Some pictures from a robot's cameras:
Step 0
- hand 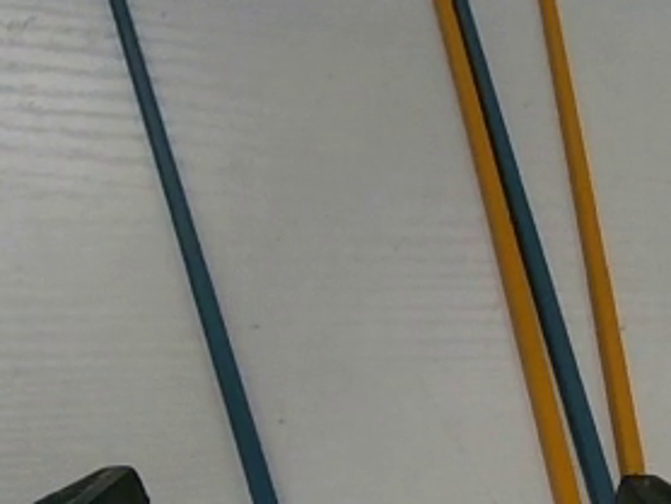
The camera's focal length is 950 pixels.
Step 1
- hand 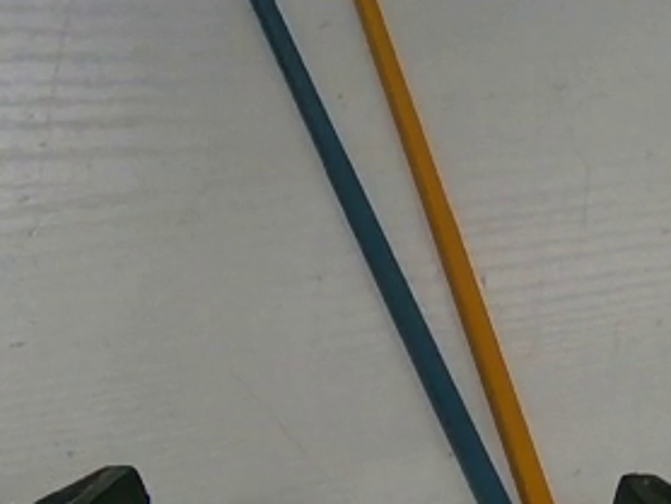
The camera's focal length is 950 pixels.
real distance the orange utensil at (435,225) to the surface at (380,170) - 2 cm
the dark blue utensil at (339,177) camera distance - 23 cm
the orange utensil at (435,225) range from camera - 23 cm
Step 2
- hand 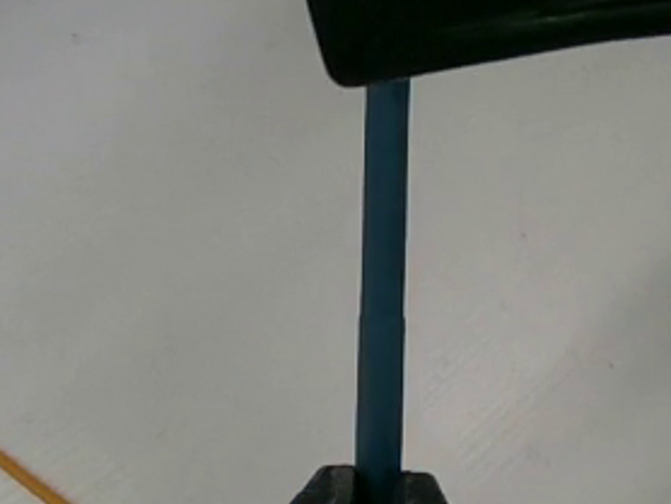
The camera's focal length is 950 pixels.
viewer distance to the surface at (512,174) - 42 cm
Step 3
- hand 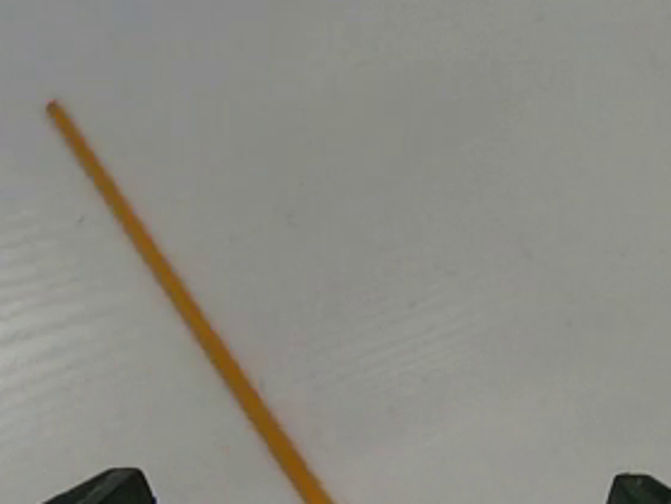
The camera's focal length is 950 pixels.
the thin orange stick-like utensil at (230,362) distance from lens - 28 cm
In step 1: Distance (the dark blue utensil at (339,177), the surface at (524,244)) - 5 cm
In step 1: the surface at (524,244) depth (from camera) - 24 cm
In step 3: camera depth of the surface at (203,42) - 31 cm
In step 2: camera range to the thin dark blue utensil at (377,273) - 13 cm
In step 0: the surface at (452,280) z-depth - 27 cm
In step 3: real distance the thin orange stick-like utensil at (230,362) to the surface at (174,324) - 2 cm
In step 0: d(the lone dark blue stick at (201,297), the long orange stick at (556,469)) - 11 cm
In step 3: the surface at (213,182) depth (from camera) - 30 cm
